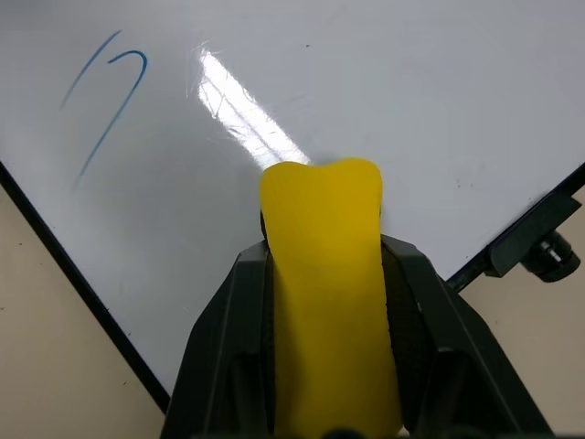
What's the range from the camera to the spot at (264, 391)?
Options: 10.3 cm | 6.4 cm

6.4 cm

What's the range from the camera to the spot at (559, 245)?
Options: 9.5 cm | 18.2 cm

9.5 cm

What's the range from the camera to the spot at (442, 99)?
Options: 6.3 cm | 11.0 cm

11.0 cm

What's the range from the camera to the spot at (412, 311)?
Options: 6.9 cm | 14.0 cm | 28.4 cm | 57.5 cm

6.9 cm

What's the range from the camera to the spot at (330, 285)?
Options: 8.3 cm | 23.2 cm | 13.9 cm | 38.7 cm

8.3 cm

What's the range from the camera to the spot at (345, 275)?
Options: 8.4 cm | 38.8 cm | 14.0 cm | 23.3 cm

8.4 cm

